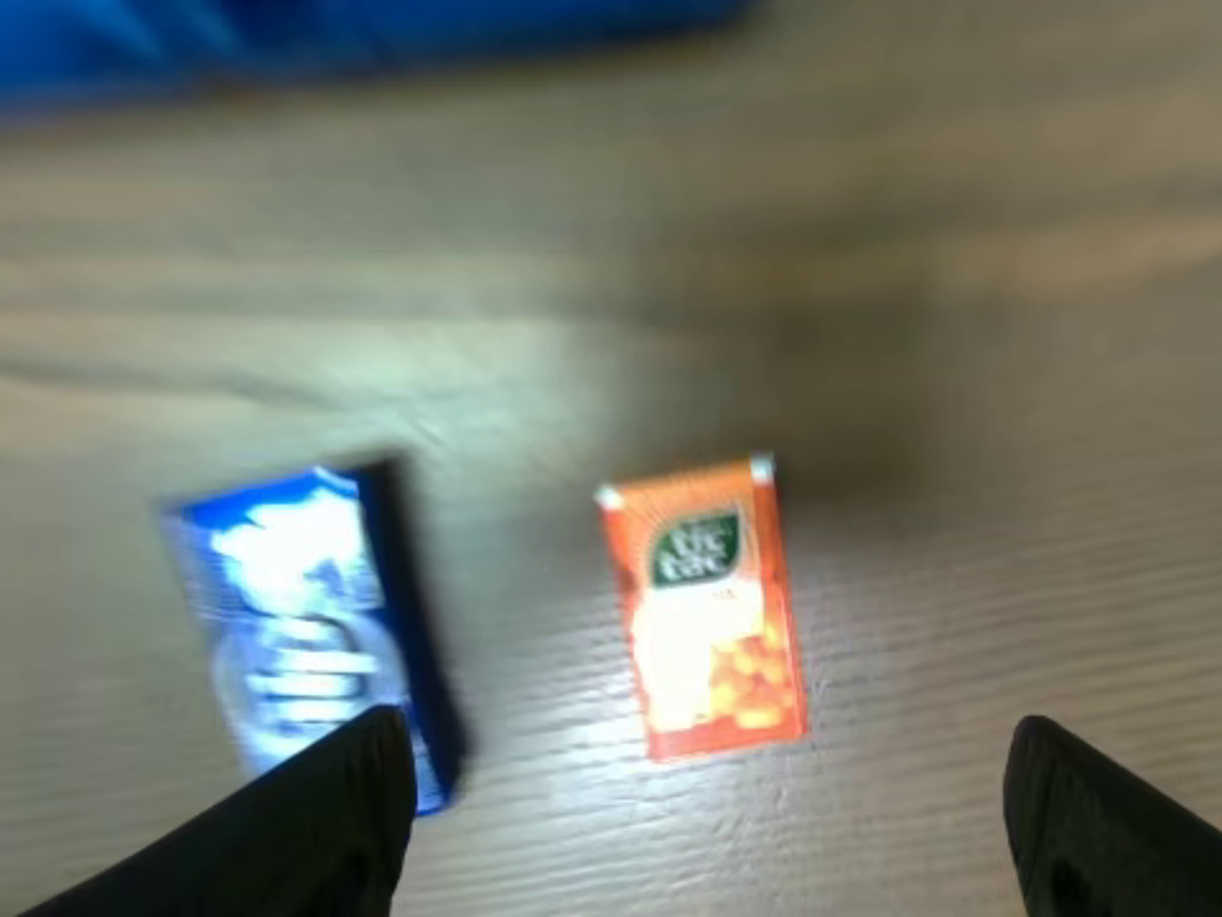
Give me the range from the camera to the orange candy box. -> 18.9 cm
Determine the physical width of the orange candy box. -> 3.8 cm
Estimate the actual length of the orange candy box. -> 6.5 cm
